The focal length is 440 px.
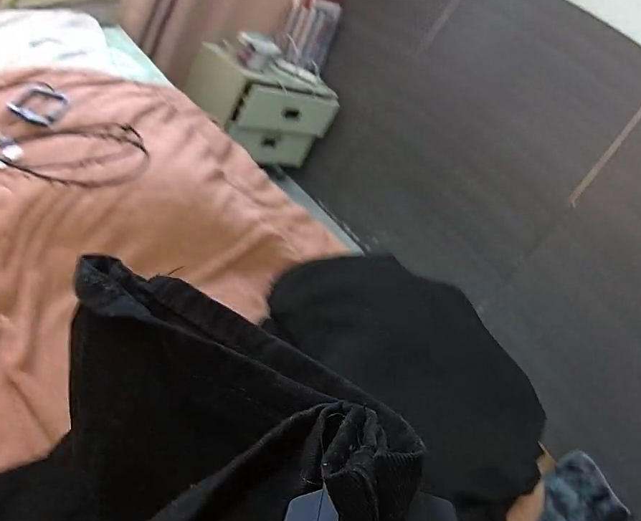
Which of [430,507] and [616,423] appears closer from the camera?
[430,507]

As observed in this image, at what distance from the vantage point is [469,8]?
1.152 m

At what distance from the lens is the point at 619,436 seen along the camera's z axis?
964 millimetres

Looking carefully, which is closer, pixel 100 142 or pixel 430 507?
pixel 430 507

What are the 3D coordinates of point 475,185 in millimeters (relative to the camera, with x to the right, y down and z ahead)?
(441, -228, 1222)

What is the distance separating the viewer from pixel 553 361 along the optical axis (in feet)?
3.611

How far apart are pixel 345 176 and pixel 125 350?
144.1 cm

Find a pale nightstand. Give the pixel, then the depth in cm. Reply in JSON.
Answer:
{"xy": [269, 106], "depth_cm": 135.5}

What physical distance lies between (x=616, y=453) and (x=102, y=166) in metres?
1.379

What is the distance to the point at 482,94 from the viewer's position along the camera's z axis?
1171 millimetres

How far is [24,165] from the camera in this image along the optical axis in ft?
1.477

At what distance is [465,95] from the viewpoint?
1.205 m

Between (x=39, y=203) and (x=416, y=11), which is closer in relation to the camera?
(x=39, y=203)

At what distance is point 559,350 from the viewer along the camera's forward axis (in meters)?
1.088

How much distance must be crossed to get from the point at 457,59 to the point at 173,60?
3.048 feet

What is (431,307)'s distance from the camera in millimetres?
477

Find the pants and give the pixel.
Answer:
(362, 457)

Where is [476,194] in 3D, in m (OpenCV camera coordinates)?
(0.445, -0.203, 1.222)

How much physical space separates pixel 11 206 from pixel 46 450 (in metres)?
0.274
